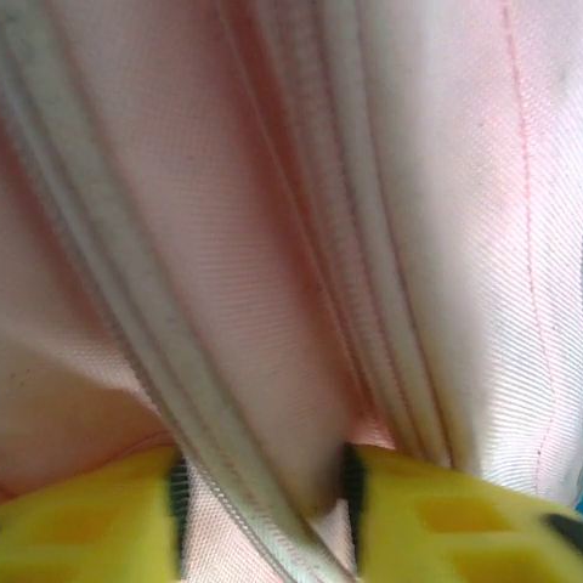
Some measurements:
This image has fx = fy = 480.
Query: depth of the bag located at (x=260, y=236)
Result: ~8.7 centimetres
Query: Up or down in the image to point at the bag?
Result: Up
